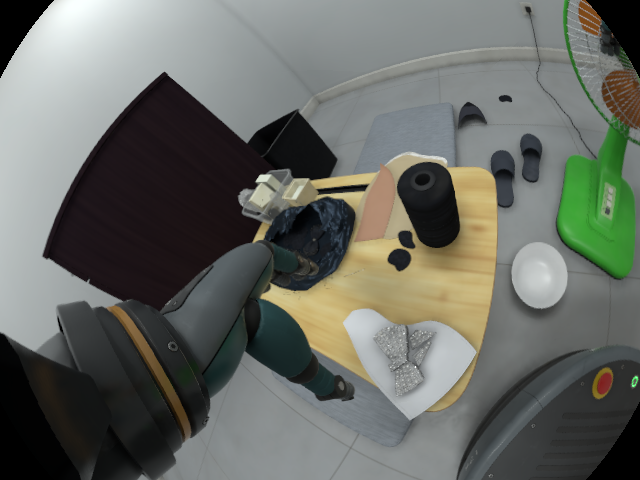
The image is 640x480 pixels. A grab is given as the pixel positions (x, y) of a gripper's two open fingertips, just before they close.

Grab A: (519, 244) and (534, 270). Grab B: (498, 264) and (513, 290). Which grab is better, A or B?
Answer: A

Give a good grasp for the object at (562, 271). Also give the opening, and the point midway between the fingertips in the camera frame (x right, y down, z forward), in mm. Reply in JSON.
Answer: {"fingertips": [[519, 245], [537, 268]], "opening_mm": 80, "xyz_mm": [526, 43, 363]}

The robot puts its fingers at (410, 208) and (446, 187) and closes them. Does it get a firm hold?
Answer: No

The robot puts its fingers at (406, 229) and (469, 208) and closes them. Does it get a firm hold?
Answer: No

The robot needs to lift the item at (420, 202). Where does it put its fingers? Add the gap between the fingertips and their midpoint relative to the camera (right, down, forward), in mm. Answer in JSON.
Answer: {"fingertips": [[397, 206], [460, 186]], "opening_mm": 90, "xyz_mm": [139, -56, 249]}

